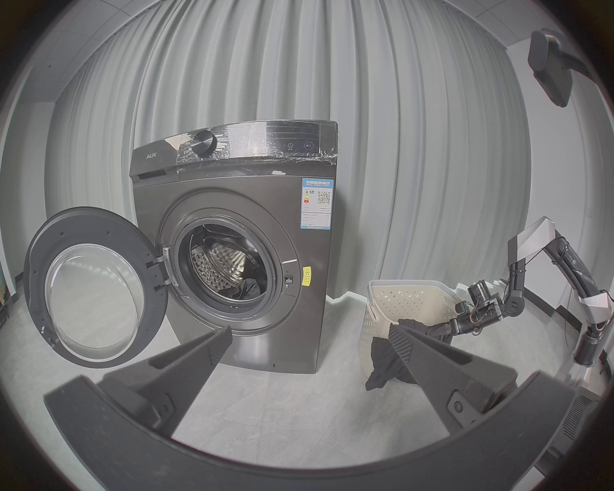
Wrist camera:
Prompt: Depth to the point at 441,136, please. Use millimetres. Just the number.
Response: 729

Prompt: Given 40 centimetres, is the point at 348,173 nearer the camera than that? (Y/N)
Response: N

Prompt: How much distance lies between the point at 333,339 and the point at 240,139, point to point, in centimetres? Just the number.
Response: 88.7

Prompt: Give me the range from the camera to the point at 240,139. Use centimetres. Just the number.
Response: 30.7

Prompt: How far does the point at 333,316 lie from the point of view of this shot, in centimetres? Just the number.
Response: 92.3

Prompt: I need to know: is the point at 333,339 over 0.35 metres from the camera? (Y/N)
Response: Y

